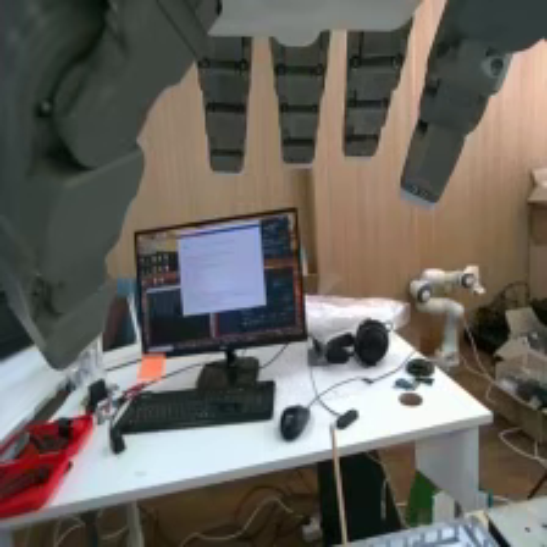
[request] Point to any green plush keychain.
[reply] I can't find the green plush keychain in this picture.
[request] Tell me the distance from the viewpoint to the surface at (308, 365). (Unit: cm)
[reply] 109.8cm
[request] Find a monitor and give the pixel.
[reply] (223, 286)
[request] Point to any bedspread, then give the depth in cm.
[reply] The camera can't see the bedspread from here.
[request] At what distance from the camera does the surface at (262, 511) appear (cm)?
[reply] 157.3cm
